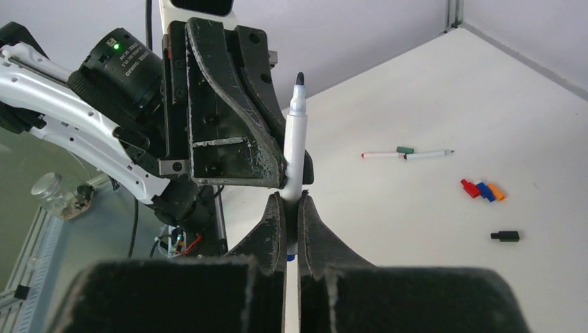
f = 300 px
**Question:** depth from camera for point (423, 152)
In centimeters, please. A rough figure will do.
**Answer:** ~56 centimeters

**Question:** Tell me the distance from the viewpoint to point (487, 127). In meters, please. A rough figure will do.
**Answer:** ~0.55 meters

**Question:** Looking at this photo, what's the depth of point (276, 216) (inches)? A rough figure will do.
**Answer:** ~4 inches

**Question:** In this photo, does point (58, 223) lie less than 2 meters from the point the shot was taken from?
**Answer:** Yes

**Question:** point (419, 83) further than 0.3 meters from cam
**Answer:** Yes

